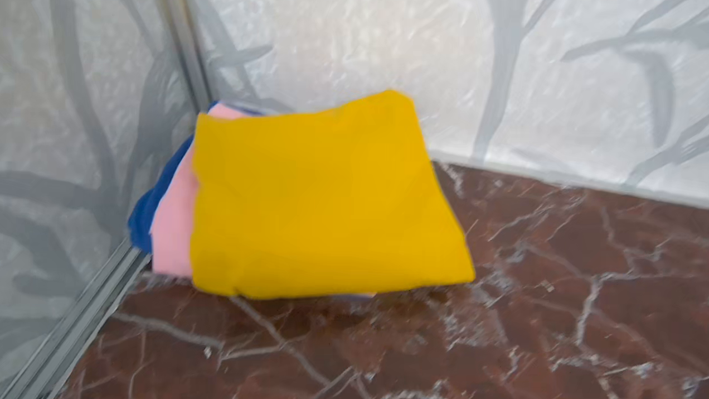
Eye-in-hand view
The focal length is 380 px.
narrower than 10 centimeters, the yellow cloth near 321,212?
No.
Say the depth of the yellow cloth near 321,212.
The yellow cloth near 321,212 sits about 33.0 centimeters away.
